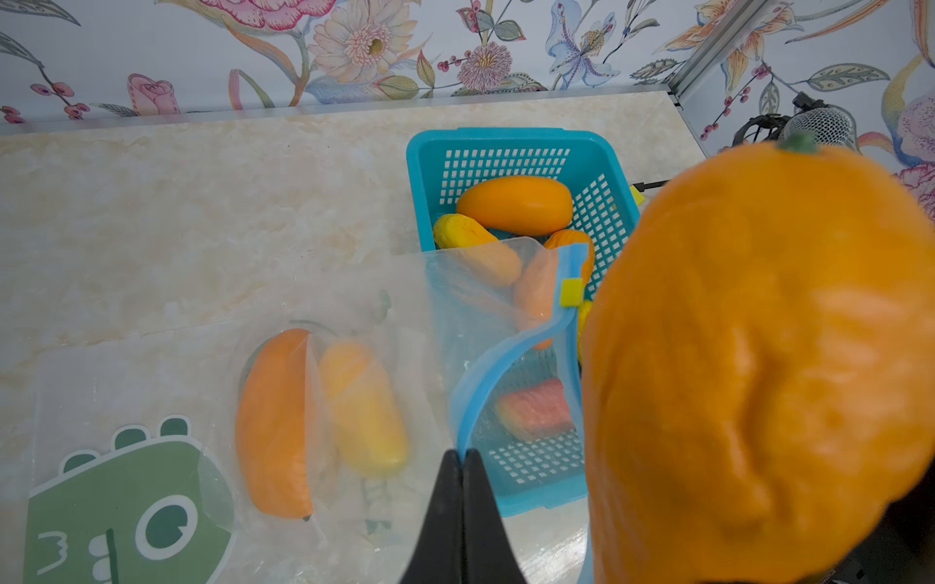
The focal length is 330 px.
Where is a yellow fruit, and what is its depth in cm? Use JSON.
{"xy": [524, 205], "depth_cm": 38.9}
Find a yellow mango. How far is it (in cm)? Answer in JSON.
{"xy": [472, 244], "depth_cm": 37.4}
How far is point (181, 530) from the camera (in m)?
0.282
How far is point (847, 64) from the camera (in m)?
0.495
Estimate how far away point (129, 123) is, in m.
0.407
